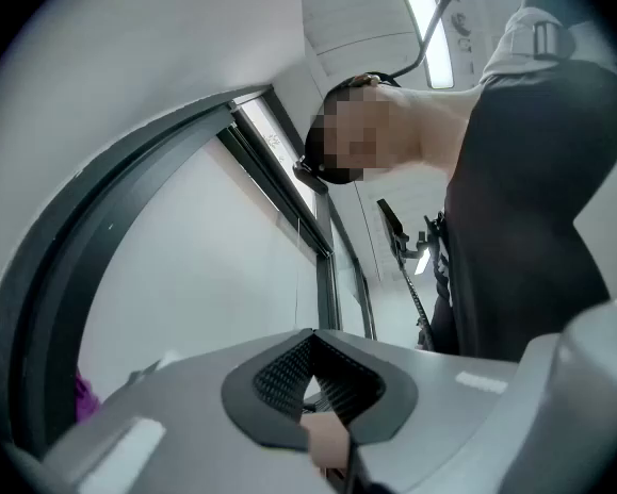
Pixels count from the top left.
Between the point at (334, 311) and the point at (193, 230), the greater distance from the camera belongs to the point at (334, 311).
Checking the point at (301, 250) against the point at (254, 239), the one with less depth is the point at (254, 239).
The point at (294, 234) sits 32 inches from the camera.
